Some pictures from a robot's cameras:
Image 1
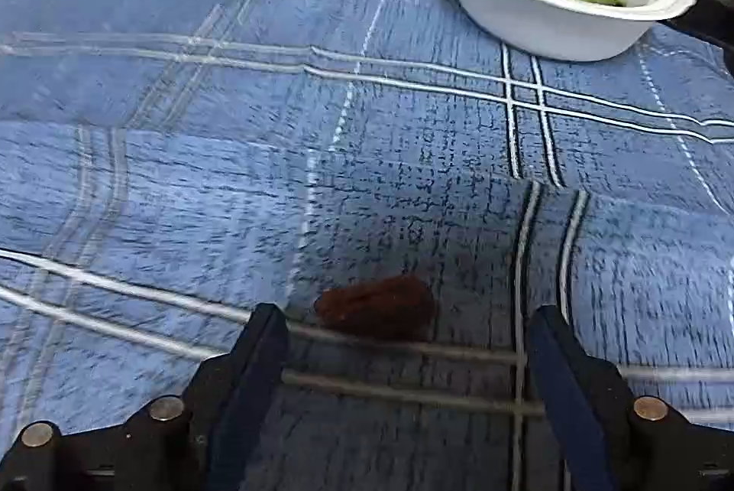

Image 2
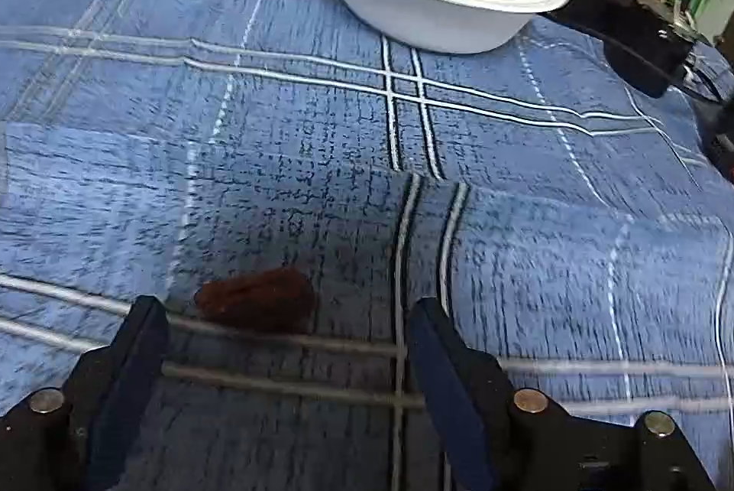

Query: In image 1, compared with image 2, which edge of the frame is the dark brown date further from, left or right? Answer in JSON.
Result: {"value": "left"}
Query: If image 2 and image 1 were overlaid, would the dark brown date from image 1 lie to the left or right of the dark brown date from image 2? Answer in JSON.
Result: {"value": "right"}
